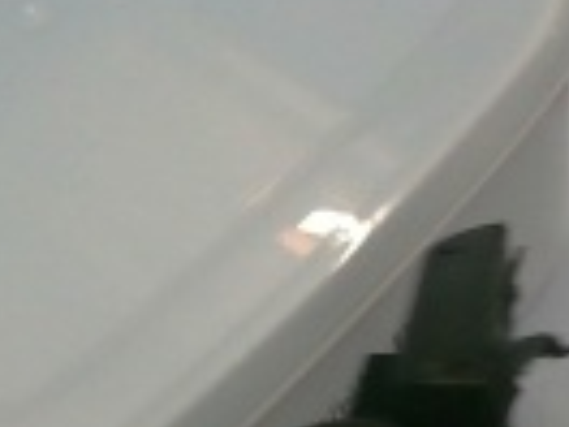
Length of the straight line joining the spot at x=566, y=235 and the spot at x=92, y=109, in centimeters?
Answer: 8.7
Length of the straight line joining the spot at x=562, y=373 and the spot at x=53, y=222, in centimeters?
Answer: 8.5
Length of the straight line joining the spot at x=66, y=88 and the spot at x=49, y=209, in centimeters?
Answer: 1.8
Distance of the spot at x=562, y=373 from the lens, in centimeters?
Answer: 15.5
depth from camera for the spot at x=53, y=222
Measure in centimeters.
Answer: 12.1
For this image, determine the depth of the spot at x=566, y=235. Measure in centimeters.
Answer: 16.9
